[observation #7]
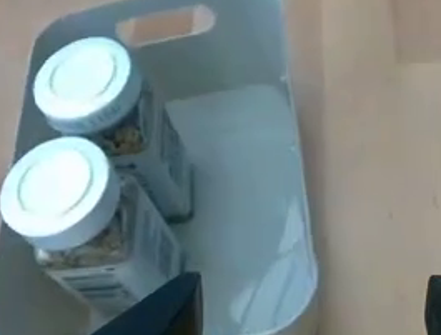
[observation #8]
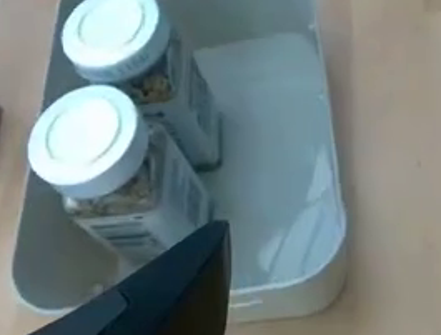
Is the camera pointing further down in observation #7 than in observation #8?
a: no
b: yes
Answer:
a
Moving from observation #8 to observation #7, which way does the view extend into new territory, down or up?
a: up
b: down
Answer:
a
